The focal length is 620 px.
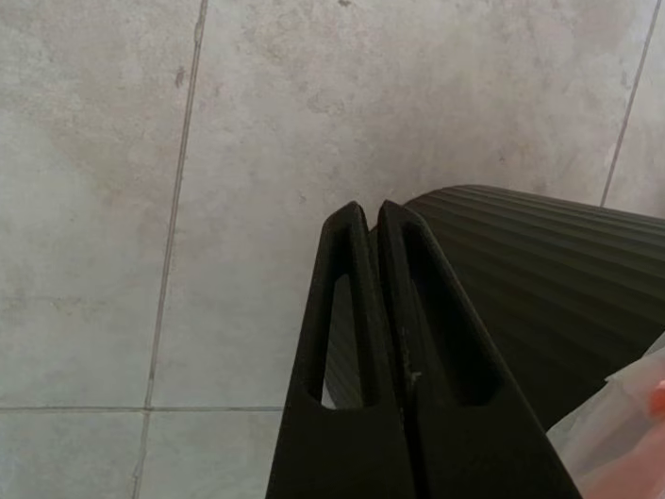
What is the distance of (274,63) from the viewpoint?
1.119 ft

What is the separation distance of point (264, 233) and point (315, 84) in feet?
0.298

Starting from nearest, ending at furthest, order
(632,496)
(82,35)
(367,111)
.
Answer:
(632,496)
(82,35)
(367,111)

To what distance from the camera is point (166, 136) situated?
0.332 metres

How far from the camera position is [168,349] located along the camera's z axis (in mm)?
363

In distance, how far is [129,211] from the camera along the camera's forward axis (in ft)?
1.103

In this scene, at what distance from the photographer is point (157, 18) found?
0.315 meters

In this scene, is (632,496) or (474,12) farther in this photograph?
(474,12)

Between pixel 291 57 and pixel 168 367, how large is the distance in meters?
0.194

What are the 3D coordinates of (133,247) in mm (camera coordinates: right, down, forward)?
(-112, -1, 342)

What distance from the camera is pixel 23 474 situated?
0.353m

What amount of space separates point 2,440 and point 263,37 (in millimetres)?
268

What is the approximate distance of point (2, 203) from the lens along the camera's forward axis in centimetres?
31.3

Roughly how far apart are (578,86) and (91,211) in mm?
317

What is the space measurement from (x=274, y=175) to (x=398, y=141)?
80mm

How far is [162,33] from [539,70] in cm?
23.5

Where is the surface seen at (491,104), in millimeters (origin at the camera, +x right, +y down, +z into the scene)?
(100, -93, 393)

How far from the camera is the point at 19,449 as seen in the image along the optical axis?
34.8 cm

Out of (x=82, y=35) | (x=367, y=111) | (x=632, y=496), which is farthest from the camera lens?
(x=367, y=111)

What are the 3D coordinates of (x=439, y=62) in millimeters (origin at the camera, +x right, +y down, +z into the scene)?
(64, -113, 374)

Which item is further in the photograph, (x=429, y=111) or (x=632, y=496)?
(x=429, y=111)

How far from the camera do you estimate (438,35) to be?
1.212ft

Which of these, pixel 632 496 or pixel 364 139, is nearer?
pixel 632 496
